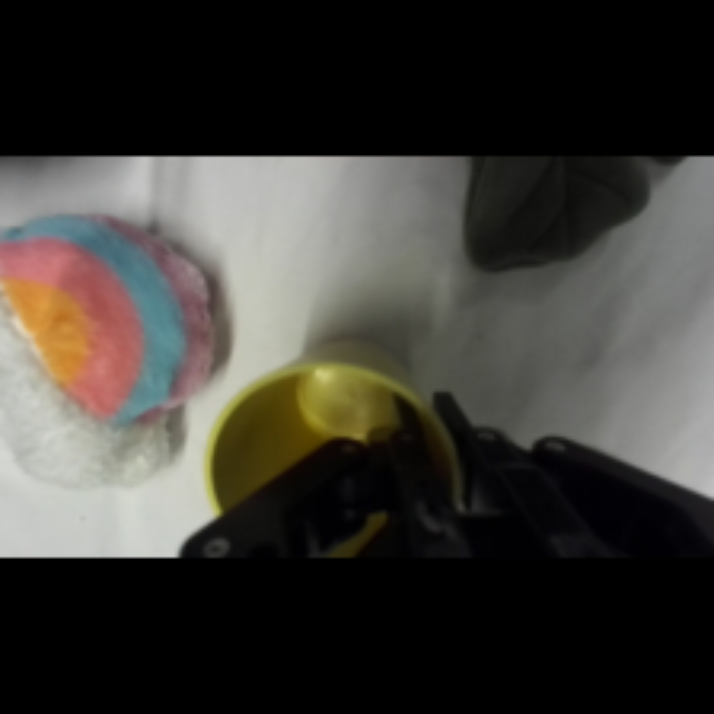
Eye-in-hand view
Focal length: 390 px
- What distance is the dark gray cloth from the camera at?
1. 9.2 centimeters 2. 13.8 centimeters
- 2
